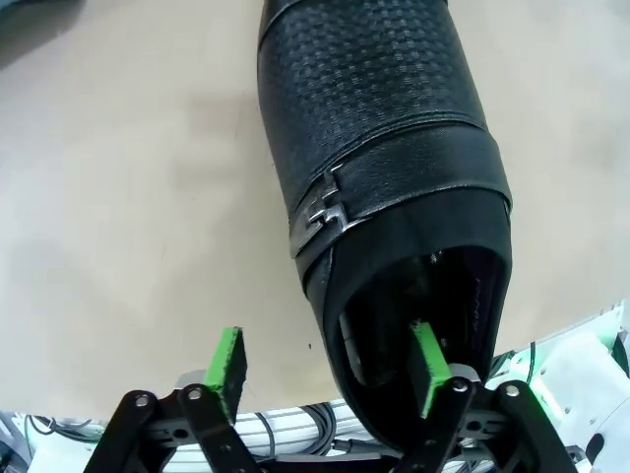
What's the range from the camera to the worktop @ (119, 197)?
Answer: Maybe 18.0 centimeters.
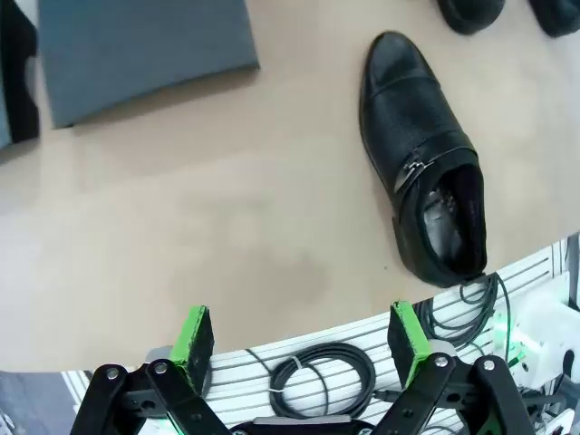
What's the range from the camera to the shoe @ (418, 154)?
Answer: Maybe 27.1 centimeters.
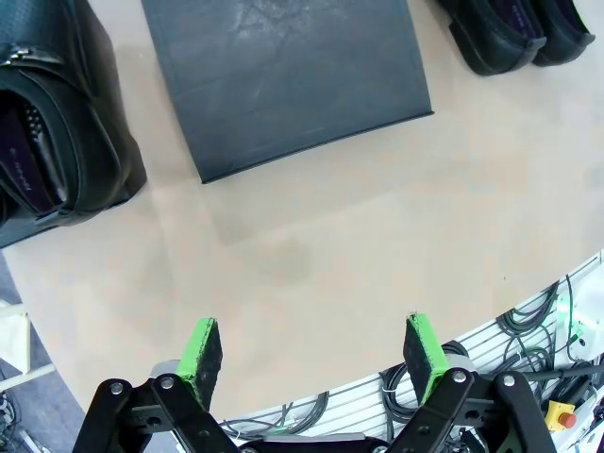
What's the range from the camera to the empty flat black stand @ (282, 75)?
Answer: Maybe 25.0 centimeters.
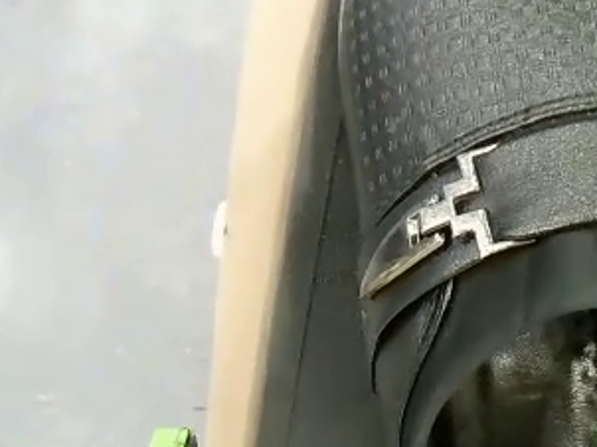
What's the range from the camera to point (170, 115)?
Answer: Maybe 118.1 centimeters.
